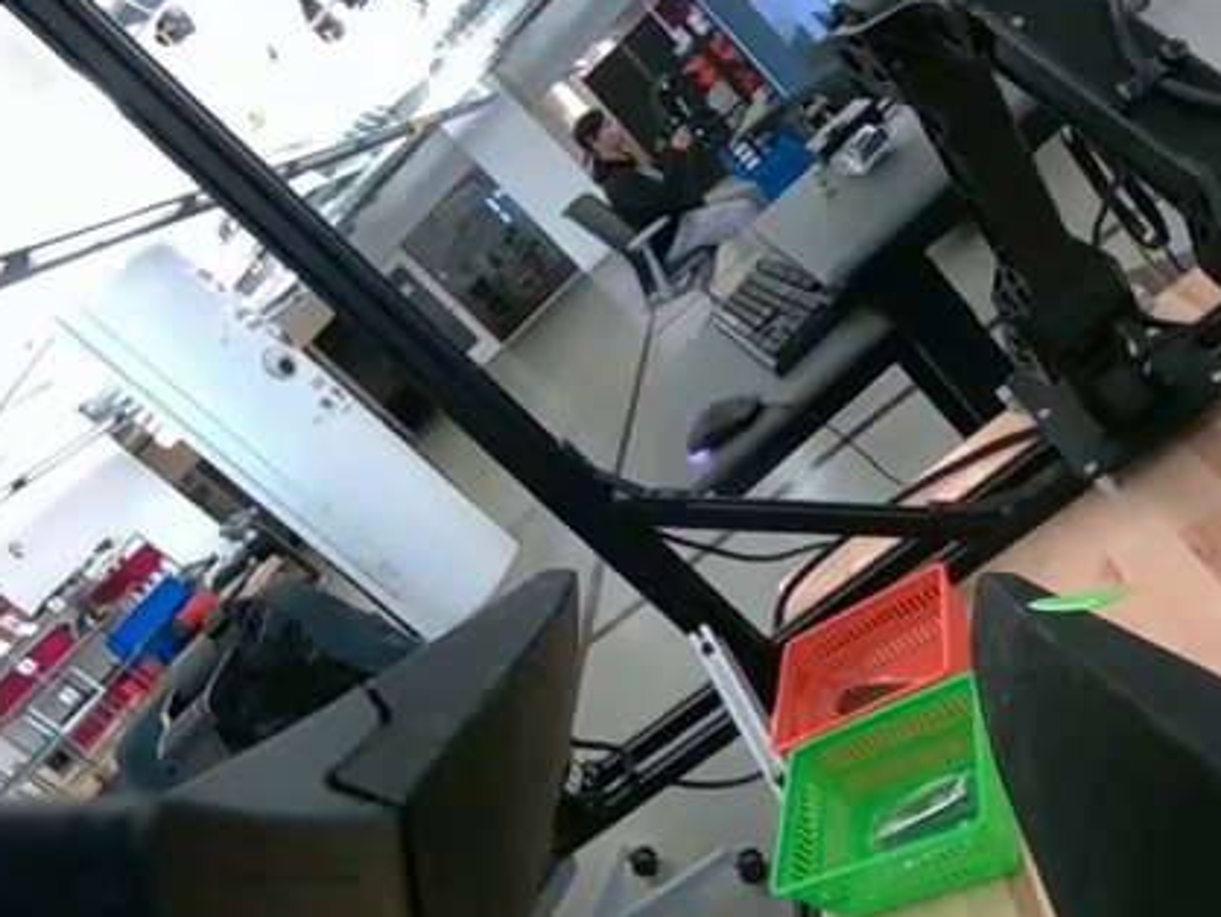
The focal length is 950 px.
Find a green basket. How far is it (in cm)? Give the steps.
Pixel: (909, 746)
Opposite edges: (853, 721), (908, 900)
Span in pixels = sqrt((908 - 853)^2 + (900 - 721)^2) = 187 px
True span ≈ 11.5 cm
Distance = focal length * true span / span in pixels = 950 * 11.5 / 187 = 58.4 cm
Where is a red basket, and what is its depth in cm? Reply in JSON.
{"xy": [892, 646], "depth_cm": 71.8}
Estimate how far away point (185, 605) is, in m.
4.06
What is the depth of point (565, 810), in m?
0.88
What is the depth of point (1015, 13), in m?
0.41
